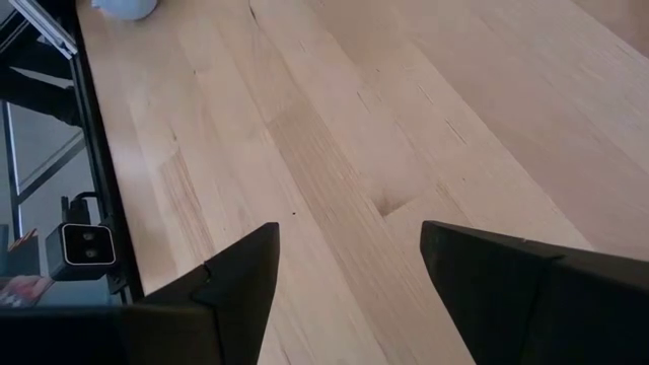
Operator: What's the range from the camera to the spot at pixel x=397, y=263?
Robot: 22.8 cm.
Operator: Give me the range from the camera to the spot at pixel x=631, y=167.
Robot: 18.9 cm.
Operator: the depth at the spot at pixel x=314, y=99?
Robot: 28.7 cm.
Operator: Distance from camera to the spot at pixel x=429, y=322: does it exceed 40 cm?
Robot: No.
